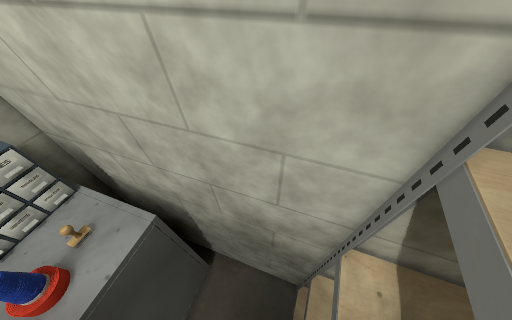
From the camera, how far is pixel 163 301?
0.810 m

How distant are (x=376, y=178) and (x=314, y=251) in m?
0.446

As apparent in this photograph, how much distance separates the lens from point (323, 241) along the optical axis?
1.815 ft

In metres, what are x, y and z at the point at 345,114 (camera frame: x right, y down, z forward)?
(0.115, -0.058, 0.238)

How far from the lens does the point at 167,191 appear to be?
0.723m

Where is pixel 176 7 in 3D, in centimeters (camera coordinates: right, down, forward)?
(-9.2, -17.7, 21.5)

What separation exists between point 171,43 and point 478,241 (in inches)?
15.32

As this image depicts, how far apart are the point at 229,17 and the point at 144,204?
109.9 cm

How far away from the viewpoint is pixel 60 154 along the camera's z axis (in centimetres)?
78.8

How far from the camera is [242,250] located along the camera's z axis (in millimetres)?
1020

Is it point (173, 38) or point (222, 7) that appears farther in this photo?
point (173, 38)

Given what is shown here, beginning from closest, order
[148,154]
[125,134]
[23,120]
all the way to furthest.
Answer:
[125,134]
[148,154]
[23,120]

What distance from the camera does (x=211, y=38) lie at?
227 millimetres

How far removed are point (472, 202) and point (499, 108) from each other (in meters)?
0.087

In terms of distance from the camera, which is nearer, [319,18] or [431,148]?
[319,18]

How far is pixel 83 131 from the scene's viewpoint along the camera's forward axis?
1.899 feet

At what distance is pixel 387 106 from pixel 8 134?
1.091m

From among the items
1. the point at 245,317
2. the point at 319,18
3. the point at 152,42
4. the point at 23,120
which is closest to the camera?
the point at 319,18

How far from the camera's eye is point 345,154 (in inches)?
11.24

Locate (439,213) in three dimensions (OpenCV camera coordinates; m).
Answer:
(0.304, 0.089, 0.307)

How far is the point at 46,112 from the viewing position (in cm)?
57.1

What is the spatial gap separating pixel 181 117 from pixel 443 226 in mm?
516

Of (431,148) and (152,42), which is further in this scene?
(152,42)
